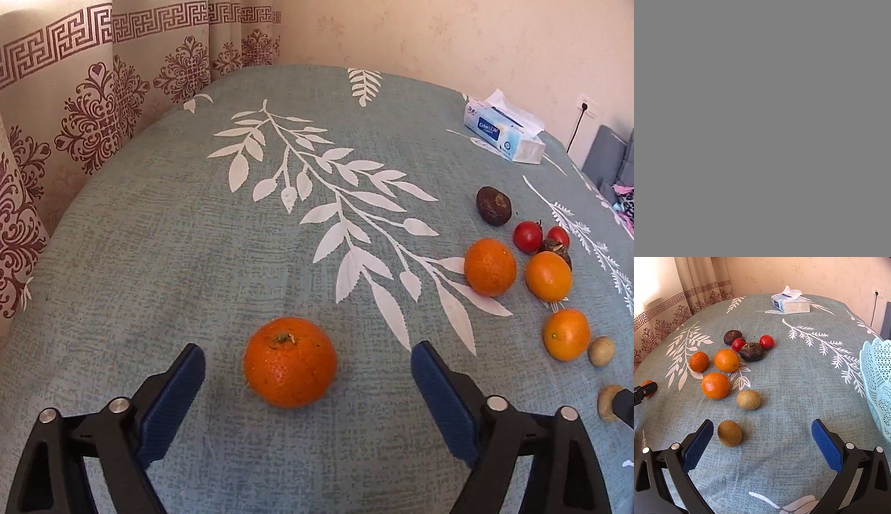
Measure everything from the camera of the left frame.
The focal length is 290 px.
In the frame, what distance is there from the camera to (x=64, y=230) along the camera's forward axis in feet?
0.47

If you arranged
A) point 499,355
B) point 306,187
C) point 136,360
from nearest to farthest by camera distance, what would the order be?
point 136,360 → point 499,355 → point 306,187

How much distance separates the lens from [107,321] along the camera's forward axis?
0.12 m

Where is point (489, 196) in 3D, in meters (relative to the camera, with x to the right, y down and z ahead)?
(0.155, -0.055, 0.219)

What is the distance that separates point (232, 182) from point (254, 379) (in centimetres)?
16.0

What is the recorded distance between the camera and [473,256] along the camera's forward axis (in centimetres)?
16.6

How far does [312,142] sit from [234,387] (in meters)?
0.24

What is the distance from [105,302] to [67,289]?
32 mm

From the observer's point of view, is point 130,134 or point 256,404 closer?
point 256,404

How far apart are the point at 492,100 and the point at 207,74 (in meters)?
0.52

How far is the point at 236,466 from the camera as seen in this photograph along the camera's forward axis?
9.2cm

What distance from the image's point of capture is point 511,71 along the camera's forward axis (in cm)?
82.1

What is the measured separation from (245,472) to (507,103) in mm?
553

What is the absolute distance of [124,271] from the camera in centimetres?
14.0

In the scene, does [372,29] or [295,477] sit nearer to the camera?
[295,477]

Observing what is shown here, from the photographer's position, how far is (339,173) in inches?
9.68

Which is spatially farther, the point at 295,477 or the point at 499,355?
the point at 499,355

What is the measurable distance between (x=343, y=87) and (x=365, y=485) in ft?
1.63

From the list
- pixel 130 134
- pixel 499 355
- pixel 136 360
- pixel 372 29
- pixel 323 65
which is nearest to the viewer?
pixel 136 360

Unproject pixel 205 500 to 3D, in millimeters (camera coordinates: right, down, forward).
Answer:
(-45, 100, 78)

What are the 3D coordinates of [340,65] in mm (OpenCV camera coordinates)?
(98, -748, 933)

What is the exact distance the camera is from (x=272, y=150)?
256mm

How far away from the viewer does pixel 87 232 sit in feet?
0.48
